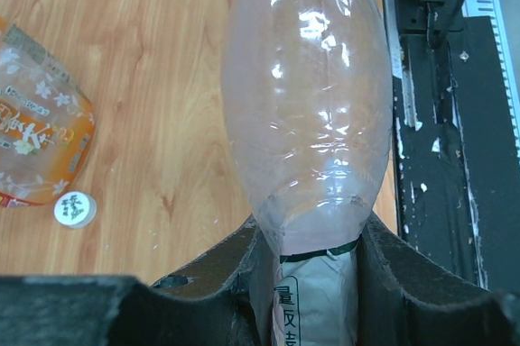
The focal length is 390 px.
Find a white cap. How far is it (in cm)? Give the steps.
Location: (77, 205)
Edges: (57, 201), (92, 218)
Apparent span = sqrt((92 - 57)^2 + (218 - 201)^2) = 39 px
Real span ≈ 3.2 cm
Depth = focal length * real span / apparent span = 390 * 3.2 / 39 = 32.0 cm
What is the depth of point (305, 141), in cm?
9.5
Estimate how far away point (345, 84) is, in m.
0.097
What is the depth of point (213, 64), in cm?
39.0
